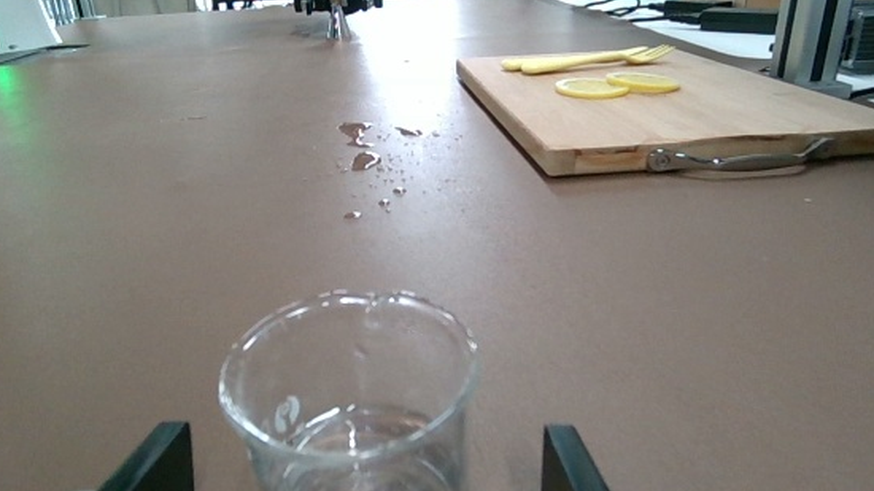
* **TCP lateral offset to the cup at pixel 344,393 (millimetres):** 11 to the left
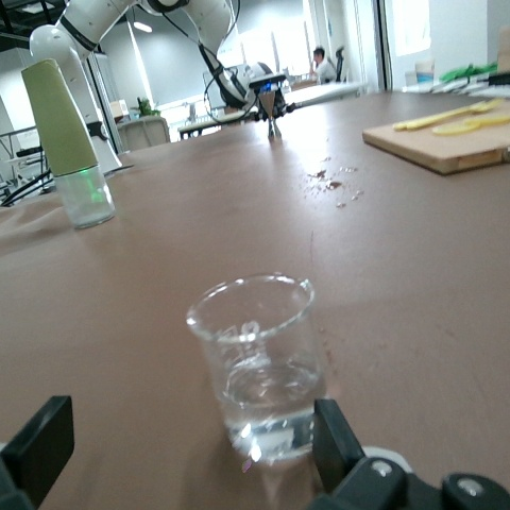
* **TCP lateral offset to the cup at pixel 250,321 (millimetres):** 28 to the right
